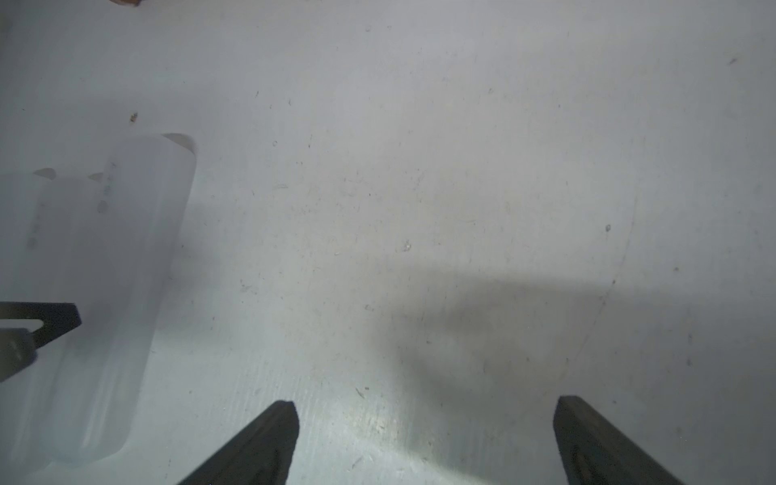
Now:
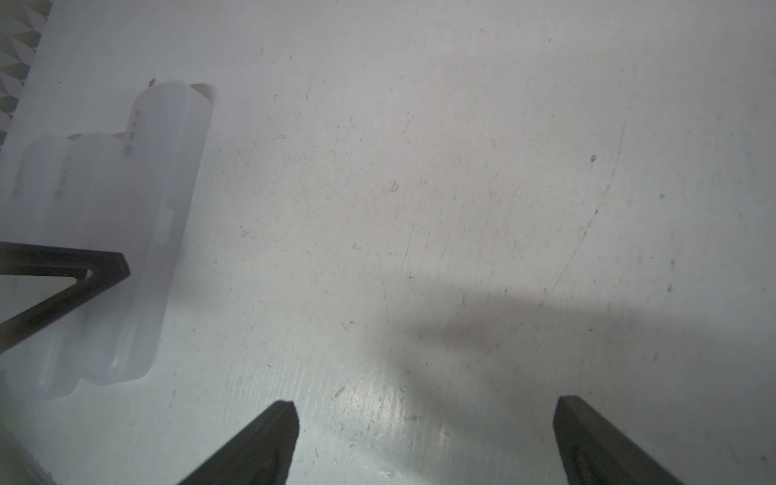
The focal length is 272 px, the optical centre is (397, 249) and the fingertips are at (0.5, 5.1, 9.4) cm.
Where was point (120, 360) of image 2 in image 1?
[93, 433]
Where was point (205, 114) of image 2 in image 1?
[188, 167]
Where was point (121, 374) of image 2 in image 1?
[94, 451]
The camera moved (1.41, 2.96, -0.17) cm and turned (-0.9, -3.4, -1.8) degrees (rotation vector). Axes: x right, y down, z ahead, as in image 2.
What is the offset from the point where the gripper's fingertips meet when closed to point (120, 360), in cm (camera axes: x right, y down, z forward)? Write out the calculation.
Same point in image 1: (93, 433)
Lens distortion: small
With the camera's turn undone = (93, 433) rotated by (0.9, 3.4, 1.8) degrees = (125, 407)
Disparity in y = 407 - 360 = 47 px
Pixels from centre = 407 - 249 = 158 px
Depth = (focal length · move down - pixels from centre · move ahead) / disparity = (272 · 2.96 - 158 · (-0.17)) / 47 = (805.12 - (-26.86)) / 47 = 831.98 / 47 = 17.7 cm
Right of the camera ≈ -18.2 cm
Down from the camera ≈ 6.8 cm
From the fingertips = (right, down, depth) - fingertips = (-18.2, 6.8, 17.7) - (0.5, 5.1, 9.4) = (-18.7, 1.7, 8.3) cm
Would closing now pinch that exact spot? no
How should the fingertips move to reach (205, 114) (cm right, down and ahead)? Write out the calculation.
Same point in image 1: (188, 167)
Lens distortion: small, but non-square pixels can throw off triangulation
Depth by eye ≈ 21.9 cm
Right of the camera ≈ -15.6 cm
Down from the camera ≈ -10.1 cm
From the fingertips = (right, down, depth) - fingertips = (-15.6, -10.1, 21.9) - (0.5, 5.1, 9.4) = (-16.1, -15.2, 12.5) cm
Would closing now pinch that exact spot? no
